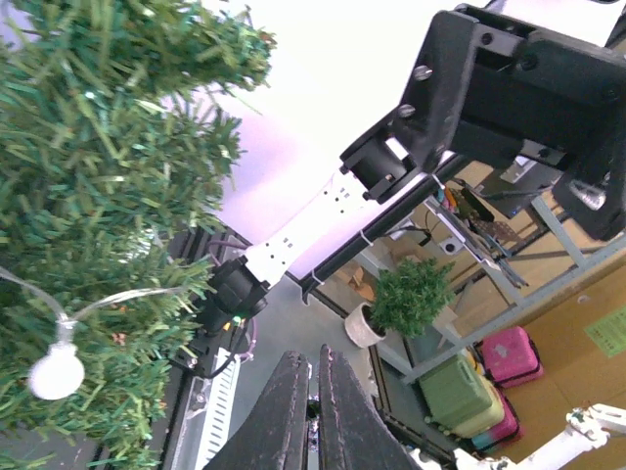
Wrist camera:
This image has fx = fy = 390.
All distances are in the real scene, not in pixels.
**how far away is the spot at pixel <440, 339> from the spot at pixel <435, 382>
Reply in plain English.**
31.0 centimetres

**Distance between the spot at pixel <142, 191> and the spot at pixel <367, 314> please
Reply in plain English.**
That's roughly 87.8 centimetres.

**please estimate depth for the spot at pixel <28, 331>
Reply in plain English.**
That's 14.0 centimetres.

